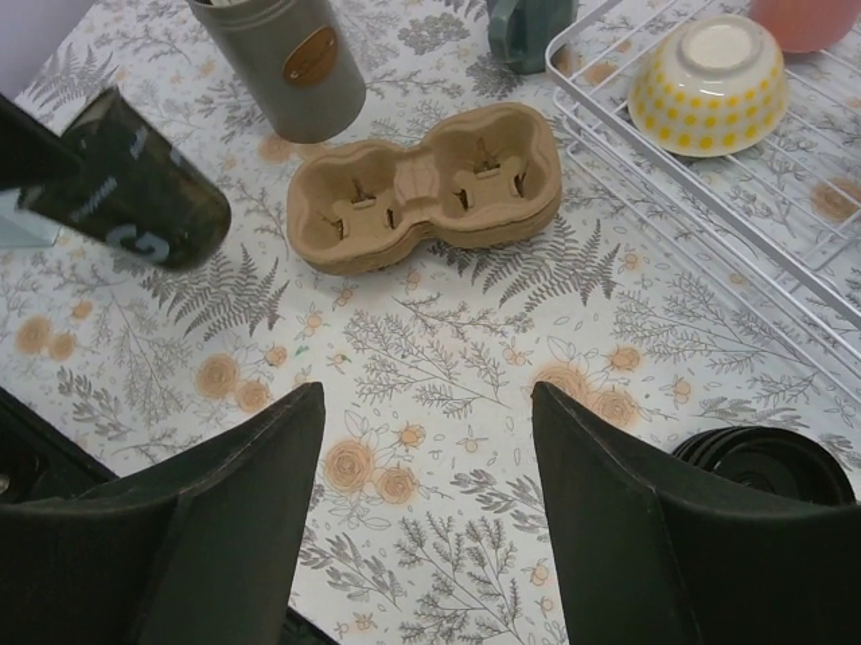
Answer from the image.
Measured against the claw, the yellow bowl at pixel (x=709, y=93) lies right.
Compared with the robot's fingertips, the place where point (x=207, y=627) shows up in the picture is lower.
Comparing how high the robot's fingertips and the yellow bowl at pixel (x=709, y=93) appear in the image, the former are lower.
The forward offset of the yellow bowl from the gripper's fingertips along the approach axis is 0.301 metres.
